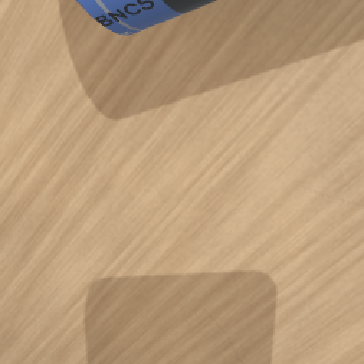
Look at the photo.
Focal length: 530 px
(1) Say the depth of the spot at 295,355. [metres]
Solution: 0.096 m.
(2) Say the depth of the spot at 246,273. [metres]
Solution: 0.095 m.
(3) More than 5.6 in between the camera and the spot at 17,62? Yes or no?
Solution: No.
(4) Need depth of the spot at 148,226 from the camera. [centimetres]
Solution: 9.9 cm.
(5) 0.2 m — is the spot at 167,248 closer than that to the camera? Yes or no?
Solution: Yes.
